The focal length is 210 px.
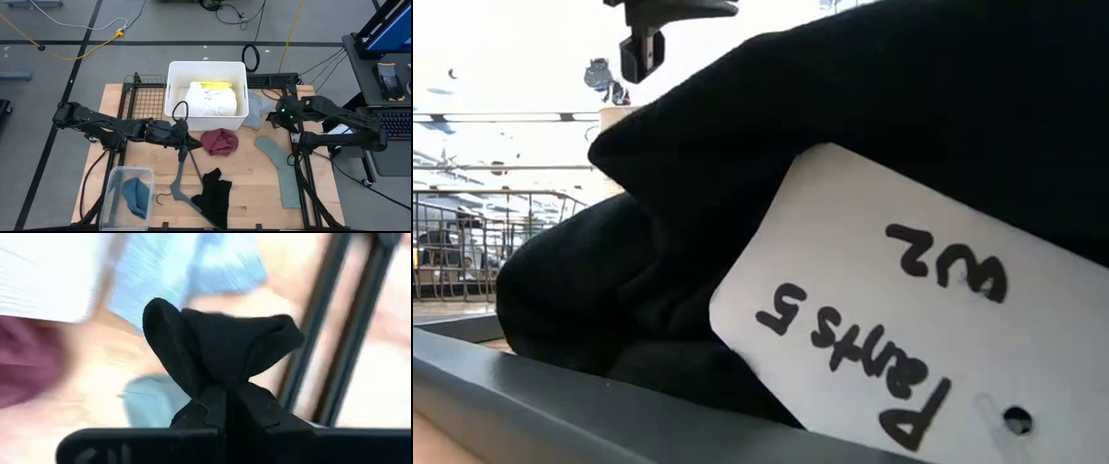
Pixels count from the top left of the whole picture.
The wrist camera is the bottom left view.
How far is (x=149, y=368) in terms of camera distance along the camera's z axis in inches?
10.69

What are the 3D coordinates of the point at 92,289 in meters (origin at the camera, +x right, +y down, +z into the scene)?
(-0.147, -0.078, 0.264)

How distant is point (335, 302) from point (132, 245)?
0.271 metres

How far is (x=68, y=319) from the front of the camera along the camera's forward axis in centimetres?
26.3

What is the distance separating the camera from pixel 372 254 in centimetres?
26.9

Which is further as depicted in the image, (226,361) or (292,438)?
(226,361)

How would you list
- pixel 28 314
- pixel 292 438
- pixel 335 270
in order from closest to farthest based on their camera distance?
1. pixel 292 438
2. pixel 28 314
3. pixel 335 270

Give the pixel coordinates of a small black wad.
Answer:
[218, 338]

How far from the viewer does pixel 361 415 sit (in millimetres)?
262

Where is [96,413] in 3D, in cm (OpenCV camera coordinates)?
(-14.5, 8.3, 27.1)

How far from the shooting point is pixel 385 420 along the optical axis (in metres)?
0.264

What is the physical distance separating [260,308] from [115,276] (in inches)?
7.59

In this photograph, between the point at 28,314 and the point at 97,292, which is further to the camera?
the point at 97,292

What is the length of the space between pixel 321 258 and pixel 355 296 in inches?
2.63

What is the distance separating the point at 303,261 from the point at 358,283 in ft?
0.250

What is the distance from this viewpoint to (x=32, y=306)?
0.689ft

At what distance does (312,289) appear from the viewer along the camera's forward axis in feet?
0.895

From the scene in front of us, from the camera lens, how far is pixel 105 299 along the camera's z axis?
0.893ft
